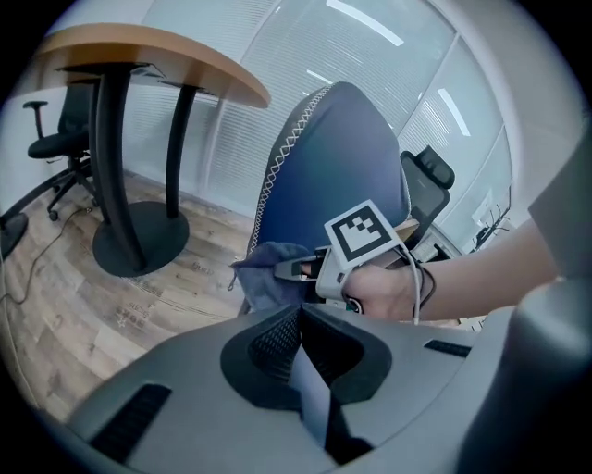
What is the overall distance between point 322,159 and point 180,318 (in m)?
0.67

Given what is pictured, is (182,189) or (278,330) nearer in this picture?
(278,330)

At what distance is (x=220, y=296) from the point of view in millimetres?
539

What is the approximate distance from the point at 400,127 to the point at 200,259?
4.619 ft

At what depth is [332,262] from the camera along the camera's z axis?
16.0 cm

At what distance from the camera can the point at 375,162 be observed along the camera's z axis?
10.26 inches

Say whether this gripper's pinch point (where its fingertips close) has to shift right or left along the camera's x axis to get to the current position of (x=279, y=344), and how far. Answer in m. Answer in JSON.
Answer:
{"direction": "left", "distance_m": 0.019}

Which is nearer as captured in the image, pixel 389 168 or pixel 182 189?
pixel 389 168

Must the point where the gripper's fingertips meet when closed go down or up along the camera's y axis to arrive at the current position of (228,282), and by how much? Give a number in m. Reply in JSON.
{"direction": "down", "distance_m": 0.167}

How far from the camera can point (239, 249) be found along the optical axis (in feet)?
2.55

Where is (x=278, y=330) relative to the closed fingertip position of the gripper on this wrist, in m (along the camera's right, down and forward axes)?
(-0.019, 0.004, -0.034)

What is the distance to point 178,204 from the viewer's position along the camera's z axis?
0.66m

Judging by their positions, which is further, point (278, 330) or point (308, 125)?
point (308, 125)

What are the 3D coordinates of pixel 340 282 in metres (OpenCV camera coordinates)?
(0.048, 0.051, 0.144)

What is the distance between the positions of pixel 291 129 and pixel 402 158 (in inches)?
38.79

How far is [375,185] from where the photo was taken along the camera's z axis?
293mm

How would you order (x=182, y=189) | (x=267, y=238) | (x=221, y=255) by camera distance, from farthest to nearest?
(x=182, y=189) > (x=221, y=255) > (x=267, y=238)

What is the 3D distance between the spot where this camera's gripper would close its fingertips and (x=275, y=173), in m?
0.13

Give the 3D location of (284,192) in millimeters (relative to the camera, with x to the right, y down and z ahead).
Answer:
(-17, -62, 188)

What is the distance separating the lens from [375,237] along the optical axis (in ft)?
0.44

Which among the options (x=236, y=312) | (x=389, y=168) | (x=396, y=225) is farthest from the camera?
(x=236, y=312)

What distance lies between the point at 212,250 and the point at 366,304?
761 mm

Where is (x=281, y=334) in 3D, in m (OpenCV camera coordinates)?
(-0.010, 0.063, 0.078)

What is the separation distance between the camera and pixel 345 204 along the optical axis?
0.28 meters

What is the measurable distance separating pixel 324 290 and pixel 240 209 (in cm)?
100.4

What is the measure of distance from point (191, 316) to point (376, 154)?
77.8 cm

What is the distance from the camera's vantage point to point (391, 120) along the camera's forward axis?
2.027 feet
